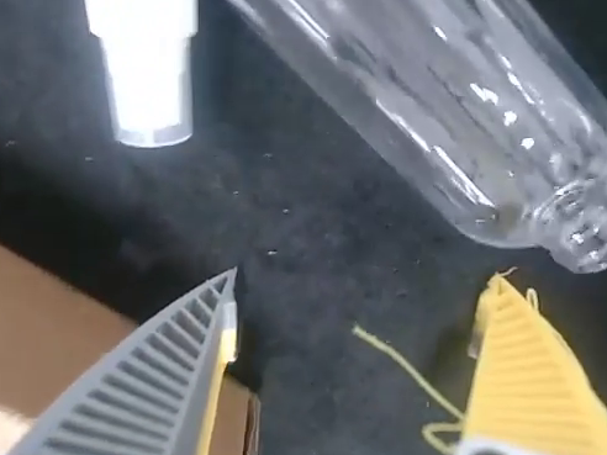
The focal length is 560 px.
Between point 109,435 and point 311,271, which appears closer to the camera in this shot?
point 109,435

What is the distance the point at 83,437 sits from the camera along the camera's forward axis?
0.271ft

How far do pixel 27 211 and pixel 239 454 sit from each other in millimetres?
94

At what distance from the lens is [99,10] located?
124mm

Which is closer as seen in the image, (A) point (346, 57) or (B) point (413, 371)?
(A) point (346, 57)

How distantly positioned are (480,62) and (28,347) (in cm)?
13.5

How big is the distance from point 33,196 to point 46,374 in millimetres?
53

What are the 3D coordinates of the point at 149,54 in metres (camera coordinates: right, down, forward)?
(-0.036, -0.040, 0.130)

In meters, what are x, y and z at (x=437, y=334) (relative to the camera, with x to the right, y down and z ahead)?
(0.042, 0.034, 0.179)

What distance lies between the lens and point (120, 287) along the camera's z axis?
0.175 metres

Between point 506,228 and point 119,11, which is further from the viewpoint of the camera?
point 506,228

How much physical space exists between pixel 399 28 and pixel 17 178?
0.114 m

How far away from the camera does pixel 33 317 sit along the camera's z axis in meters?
0.153

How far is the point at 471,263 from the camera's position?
0.168 metres

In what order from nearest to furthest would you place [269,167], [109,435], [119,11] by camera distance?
1. [109,435]
2. [119,11]
3. [269,167]

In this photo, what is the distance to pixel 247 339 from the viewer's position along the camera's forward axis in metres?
0.182

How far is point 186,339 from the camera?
108 mm

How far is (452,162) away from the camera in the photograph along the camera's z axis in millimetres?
153

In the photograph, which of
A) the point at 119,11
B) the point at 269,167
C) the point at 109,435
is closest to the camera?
the point at 109,435

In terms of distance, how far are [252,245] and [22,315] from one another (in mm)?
64

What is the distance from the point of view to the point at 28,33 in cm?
14.4

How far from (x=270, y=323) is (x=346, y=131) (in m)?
0.067

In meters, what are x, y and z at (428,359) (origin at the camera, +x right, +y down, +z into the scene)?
(0.040, 0.042, 0.183)
